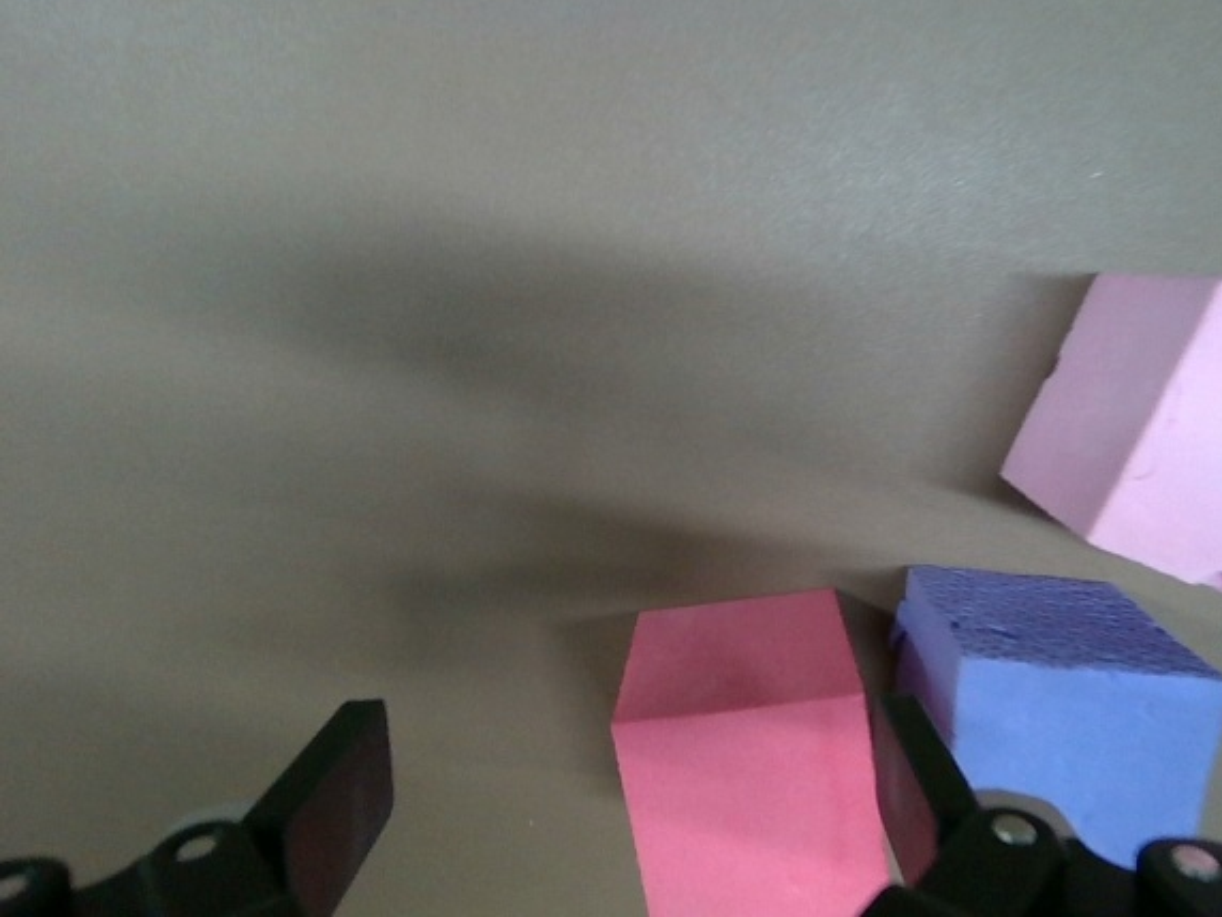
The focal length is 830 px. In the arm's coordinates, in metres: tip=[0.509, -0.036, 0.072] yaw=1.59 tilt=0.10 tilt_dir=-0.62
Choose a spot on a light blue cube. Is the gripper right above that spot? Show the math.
Light blue cube: pixel (1064, 702)
Spot straight below the gripper: (664, 559)
Gap right in the picture ≈ 0.094 m
Gap up in the picture ≈ -0.012 m
Picture right, in the arm's axes = (cos(yaw), sin(yaw)) = (cos(1.59), sin(1.59)) = (-0.019, 1.000)
Picture up, in the arm's axes = (-sin(yaw), cos(yaw)) = (-1.000, -0.019)
Move = gap right × picture right + gap up × picture up = 0.094 × (-0.019, 1.000) + (-0.012) × (-1.000, -0.019) = (0.010, 0.094) m
New position = tip + move = (0.509, -0.036) + (0.010, 0.094) = (0.519, 0.058) m
Distance to move = √(0.010² + 0.094²) = 0.095 m
Lined up (within 0.02 m)? 0.095 ≥ 0.02, so no
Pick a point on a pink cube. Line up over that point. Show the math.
Pink cube: pixel (1193, 437)
Spot straight below the gripper: (664, 559)
Gap right in the picture ≈ 0.116 m
Gap up in the picture ≈ 0.050 m
Picture right, in the arm's axes = (cos(yaw), sin(yaw)) = (cos(1.59), sin(1.59)) = (-0.019, 1.000)
Picture up, in the arm's axes = (-sin(yaw), cos(yaw)) = (-1.000, -0.019)
Move = gap right × picture right + gap up × picture up = 0.116 × (-0.019, 1.000) + 0.050 × (-1.000, -0.019) = (-0.052, 0.115) m
New position = tip + move = (0.509, -0.036) + (-0.052, 0.115) = (0.457, 0.079) m
Distance to move = √((-0.052)² + 0.115²) = 0.126 m
Lined up before the move (within 0.02 m)? 0.126 ≥ 0.02, so no
